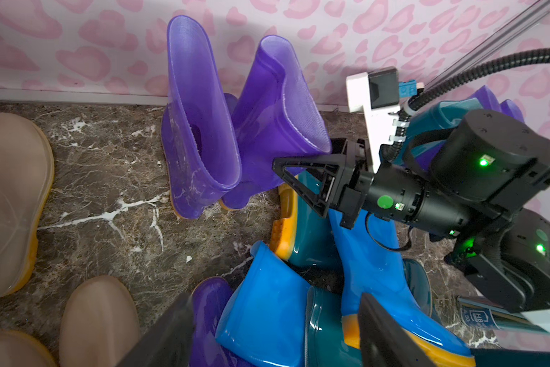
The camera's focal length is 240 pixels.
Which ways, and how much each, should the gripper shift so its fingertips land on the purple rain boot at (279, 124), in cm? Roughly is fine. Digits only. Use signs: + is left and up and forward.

(0, 1, 19)

